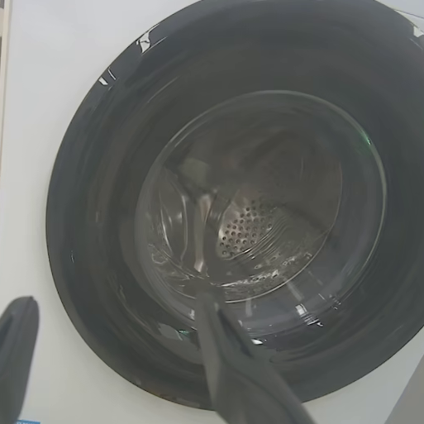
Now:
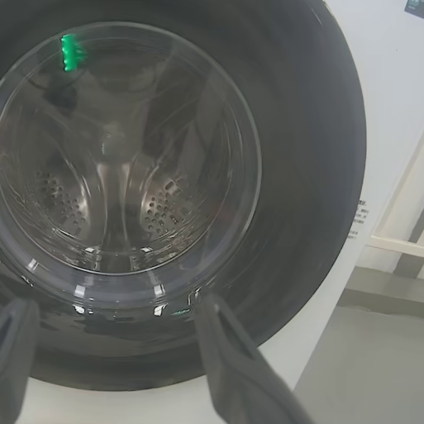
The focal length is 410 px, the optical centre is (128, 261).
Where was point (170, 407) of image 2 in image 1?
out of view
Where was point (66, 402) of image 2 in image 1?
[190, 422]
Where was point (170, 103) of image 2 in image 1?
[304, 154]
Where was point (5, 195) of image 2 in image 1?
[152, 238]
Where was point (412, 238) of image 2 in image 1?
out of view
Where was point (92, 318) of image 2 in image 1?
hidden
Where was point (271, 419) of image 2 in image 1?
on the gripper
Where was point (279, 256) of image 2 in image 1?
[399, 286]
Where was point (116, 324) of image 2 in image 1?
hidden
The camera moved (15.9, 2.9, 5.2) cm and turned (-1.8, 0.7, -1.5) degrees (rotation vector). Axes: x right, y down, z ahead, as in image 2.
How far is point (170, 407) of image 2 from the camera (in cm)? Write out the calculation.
Match in image 1: out of view, so can't triangulate
Depth ~ 56.6 cm
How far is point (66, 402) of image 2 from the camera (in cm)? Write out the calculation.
Match in image 1: (190, 422)
Lens distortion: small
With the camera's turn undone = (190, 422) rotated by (1.8, -0.7, 1.5) degrees = (180, 409)
Shift in x = 180 - 66 = 114 px
Pixels from centre = 180 - 128 = 52 px
Depth = (focal length * move right - pixels from centre * move ahead) / shift = (410 * 15.9 - 52 * 5.2) / 114 = (6519 - 270.4) / 114 = 6248.6 / 114 = 54.8 cm
